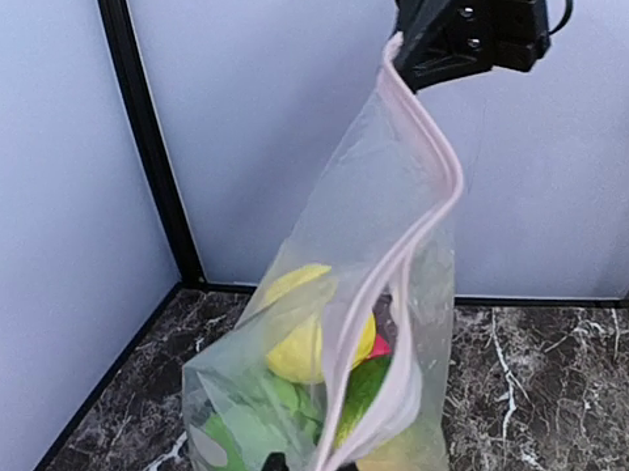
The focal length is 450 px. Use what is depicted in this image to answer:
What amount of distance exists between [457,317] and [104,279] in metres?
0.476

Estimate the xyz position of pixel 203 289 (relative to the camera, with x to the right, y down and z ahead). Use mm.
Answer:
(-177, 88, 705)

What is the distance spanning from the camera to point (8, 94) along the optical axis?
1.347 feet

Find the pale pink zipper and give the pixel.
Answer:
[426,223]

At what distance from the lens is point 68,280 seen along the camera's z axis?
20.17 inches

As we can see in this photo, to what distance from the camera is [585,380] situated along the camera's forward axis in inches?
16.52

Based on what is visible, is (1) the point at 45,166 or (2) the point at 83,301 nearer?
(1) the point at 45,166

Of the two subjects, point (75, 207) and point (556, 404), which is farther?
point (75, 207)

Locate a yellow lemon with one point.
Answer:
[302, 336]

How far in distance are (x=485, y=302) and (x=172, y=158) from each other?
50.9 cm

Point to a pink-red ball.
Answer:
(380, 343)

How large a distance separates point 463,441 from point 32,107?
0.599 metres

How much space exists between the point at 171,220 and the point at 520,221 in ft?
1.731

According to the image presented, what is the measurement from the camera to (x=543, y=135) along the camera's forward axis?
0.499 metres

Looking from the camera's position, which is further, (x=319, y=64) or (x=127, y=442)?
(x=319, y=64)

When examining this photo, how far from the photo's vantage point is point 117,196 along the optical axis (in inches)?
23.67

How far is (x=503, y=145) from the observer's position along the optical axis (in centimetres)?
52.1

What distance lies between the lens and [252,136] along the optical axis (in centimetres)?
61.2

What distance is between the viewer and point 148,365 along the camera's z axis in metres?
0.550

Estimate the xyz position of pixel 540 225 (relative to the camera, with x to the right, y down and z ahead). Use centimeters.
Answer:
(30.8, -1.3, 56.1)
